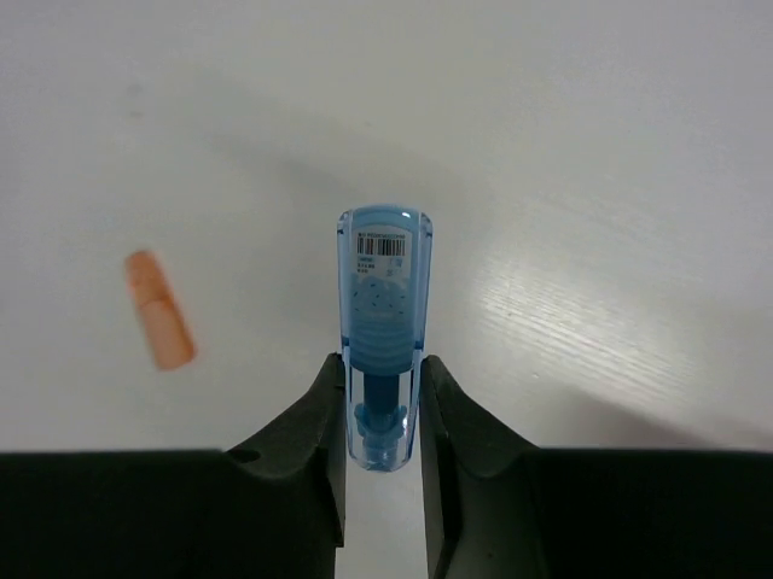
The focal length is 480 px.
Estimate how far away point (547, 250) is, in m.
0.316
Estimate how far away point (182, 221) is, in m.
0.344
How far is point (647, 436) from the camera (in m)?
0.316
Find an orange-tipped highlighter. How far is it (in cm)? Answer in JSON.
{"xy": [170, 343], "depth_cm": 34.5}
